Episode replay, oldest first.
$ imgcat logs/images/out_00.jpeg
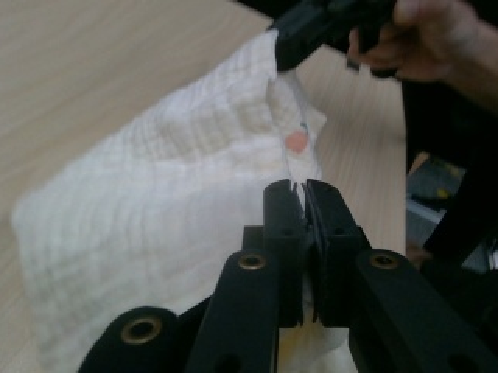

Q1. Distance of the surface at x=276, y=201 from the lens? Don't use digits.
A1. nine centimetres

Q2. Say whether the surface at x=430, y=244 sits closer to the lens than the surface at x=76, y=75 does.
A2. no

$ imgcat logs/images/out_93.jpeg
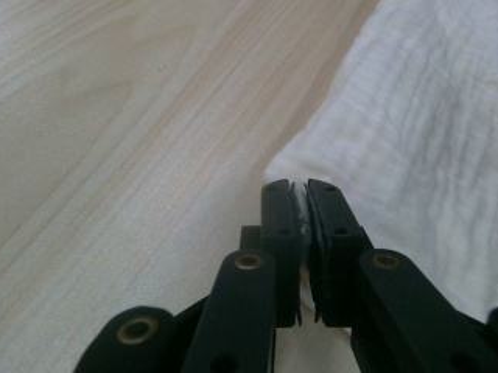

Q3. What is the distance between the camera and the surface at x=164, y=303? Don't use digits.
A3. ten centimetres

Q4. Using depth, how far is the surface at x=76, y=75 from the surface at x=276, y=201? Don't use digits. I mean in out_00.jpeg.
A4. twenty-seven centimetres

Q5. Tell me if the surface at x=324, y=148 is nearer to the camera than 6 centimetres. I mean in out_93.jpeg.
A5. no

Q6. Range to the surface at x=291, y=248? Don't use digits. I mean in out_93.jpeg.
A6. eight centimetres

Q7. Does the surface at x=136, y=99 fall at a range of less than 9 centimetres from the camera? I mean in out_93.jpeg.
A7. no

